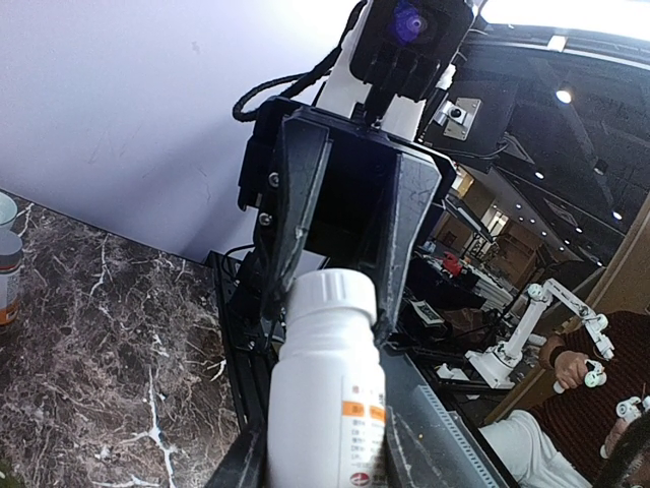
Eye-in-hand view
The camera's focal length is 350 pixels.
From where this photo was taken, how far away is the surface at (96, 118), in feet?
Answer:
1.8 feet.
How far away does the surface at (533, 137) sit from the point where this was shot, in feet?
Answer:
13.3 feet.
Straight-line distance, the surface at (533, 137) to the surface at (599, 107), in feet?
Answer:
4.4 feet.
